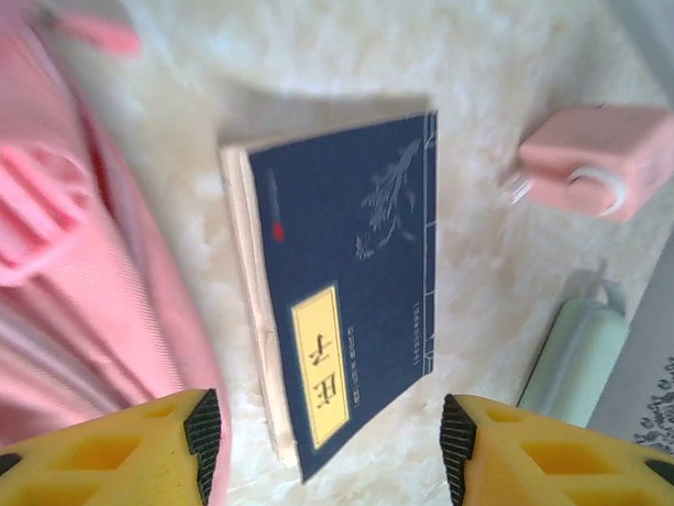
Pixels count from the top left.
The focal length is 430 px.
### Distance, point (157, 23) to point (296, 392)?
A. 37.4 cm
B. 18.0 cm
B

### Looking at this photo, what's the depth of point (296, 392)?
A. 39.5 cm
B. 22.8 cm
B

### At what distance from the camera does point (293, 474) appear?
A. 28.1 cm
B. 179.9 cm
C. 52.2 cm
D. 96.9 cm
A

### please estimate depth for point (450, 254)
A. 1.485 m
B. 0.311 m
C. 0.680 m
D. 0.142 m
B

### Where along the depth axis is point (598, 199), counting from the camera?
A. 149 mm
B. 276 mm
B

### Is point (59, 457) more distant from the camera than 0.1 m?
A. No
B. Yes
A

